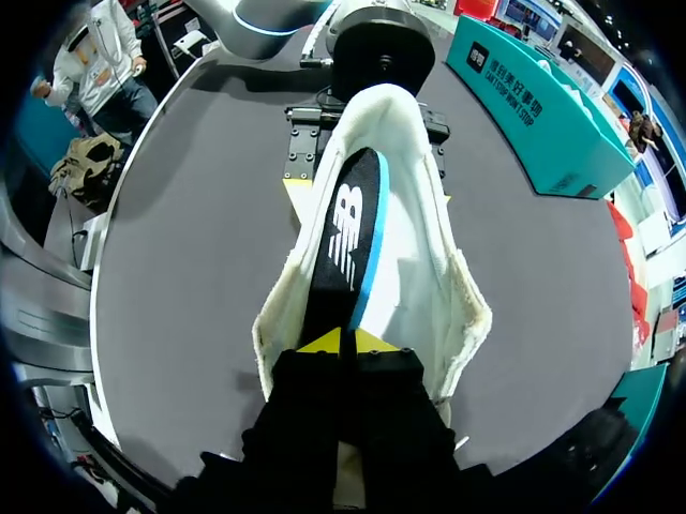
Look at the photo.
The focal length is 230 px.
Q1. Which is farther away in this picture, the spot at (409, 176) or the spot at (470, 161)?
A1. the spot at (470, 161)

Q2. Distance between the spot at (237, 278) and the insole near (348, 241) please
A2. 12.2 cm

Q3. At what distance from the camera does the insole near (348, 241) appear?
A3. 11.0 cm

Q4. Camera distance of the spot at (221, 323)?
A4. 16.4 cm

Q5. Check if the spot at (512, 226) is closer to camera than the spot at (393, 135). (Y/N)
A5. N

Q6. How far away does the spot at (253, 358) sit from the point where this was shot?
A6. 15.6 cm

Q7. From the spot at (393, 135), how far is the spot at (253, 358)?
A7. 18.5 cm

